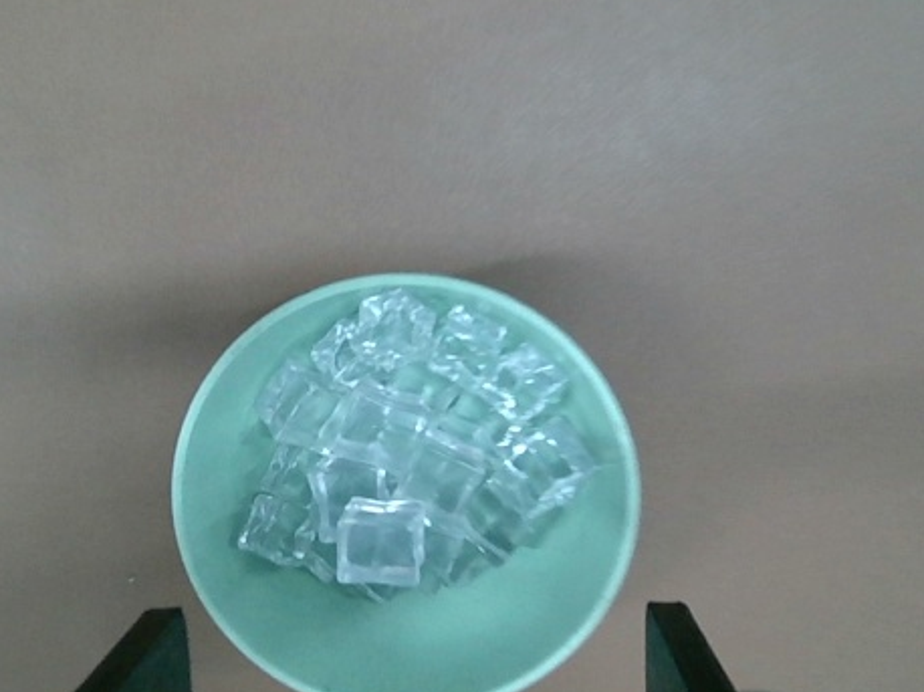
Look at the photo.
If the pale green bowl seen at (x=452, y=650) were slid to the ice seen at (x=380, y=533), which way would it move in the image, down or up? -> Up.
Hey, can you tell me if the ice is narrower than 1.6 cm? -> No.
